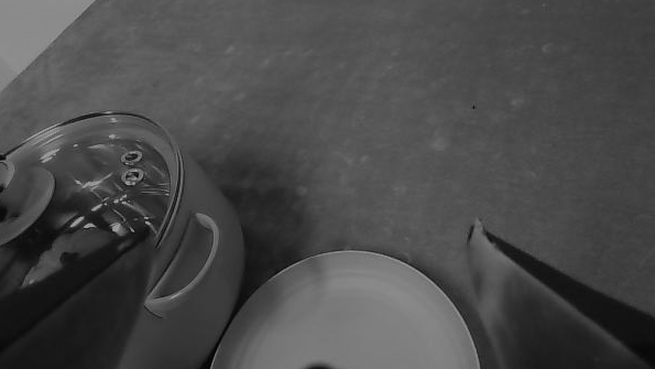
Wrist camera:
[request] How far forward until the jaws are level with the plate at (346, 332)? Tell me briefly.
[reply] 7.7 in.
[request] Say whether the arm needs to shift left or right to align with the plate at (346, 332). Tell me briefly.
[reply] Right.
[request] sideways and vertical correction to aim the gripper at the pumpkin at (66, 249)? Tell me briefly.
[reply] 7.7 in left and 6.0 in down, roughly.
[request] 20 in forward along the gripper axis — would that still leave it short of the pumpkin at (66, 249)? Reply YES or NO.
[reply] NO
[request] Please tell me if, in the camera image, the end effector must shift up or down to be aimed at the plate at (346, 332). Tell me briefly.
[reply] Down, toward the plate at (346, 332).
